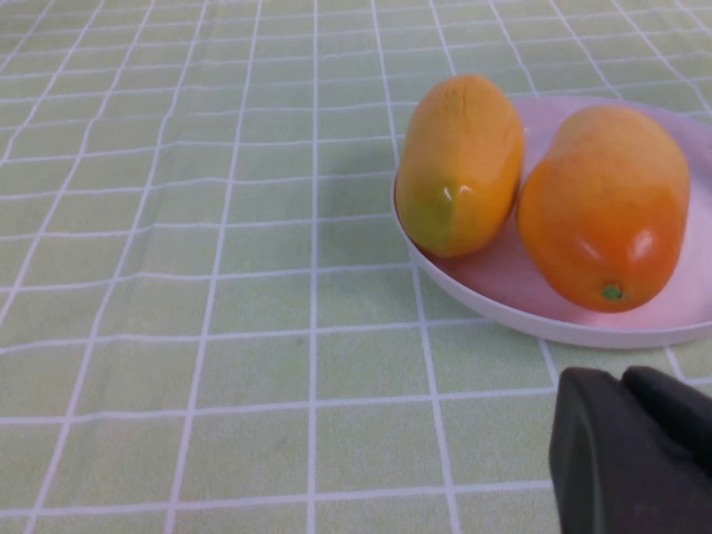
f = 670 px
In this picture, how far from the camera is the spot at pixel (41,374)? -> around 287 millimetres
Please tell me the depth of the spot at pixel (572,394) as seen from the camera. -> around 102 millimetres
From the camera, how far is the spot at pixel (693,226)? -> around 332 millimetres
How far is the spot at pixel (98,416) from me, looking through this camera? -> around 269 millimetres
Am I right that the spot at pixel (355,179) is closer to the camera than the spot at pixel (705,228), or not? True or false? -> false
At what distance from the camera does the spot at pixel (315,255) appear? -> around 335 millimetres
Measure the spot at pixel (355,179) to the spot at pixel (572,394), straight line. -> around 291 millimetres
